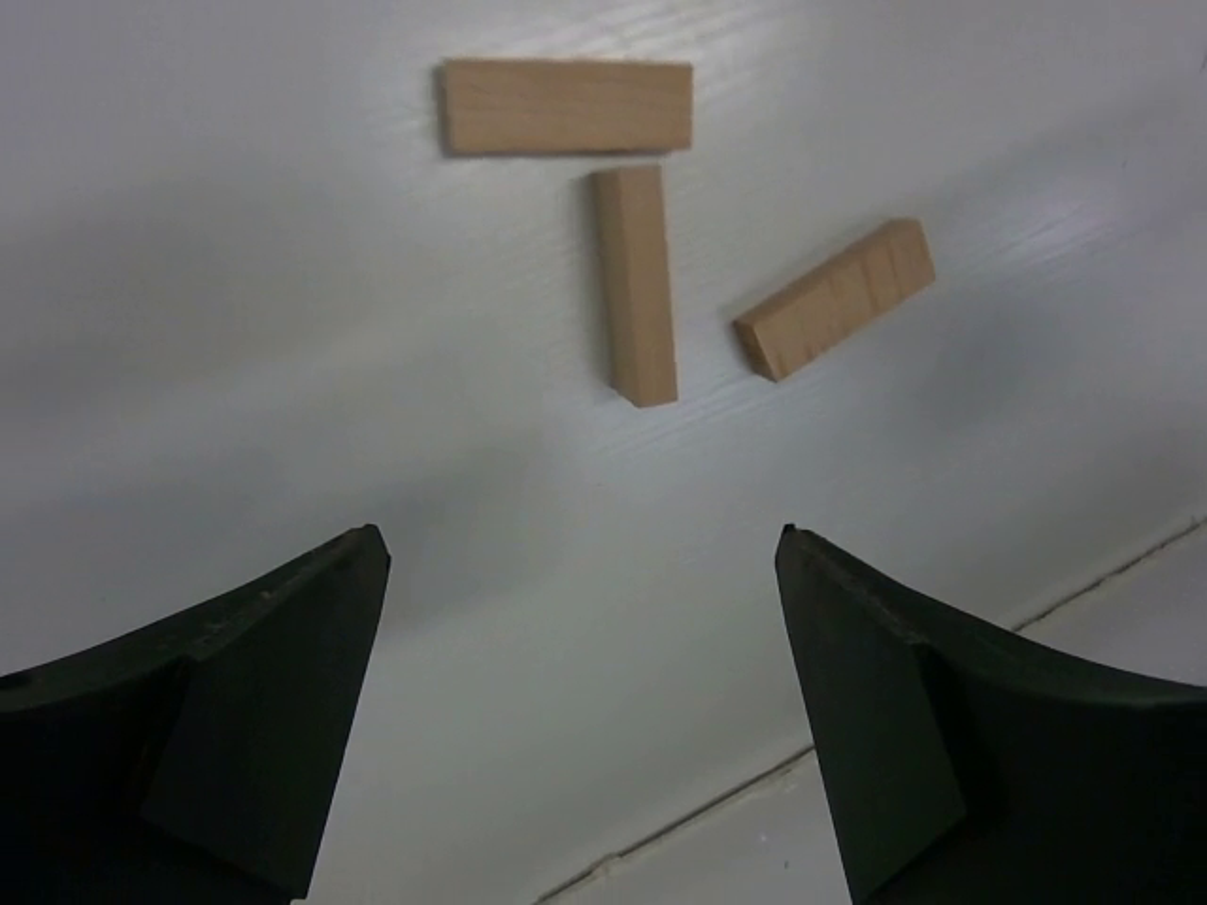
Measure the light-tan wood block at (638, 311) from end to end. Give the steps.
True span ≈ 7.4 cm
Edges: (626, 169), (647, 406)
Apparent span = sqrt((647 - 626)^2 + (406 - 169)^2) = 238 px
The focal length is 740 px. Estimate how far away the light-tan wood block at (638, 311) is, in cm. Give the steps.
Distance from the camera = focal length * true span / apparent span = 740 * 7.4 / 238 = 23.0 cm
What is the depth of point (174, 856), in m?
0.079
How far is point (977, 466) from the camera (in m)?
0.329
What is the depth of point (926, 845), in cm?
8.2
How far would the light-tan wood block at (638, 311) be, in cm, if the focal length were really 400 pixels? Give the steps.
Distance from the camera = focal length * true span / apparent span = 400 * 7.4 / 238 = 12.4 cm
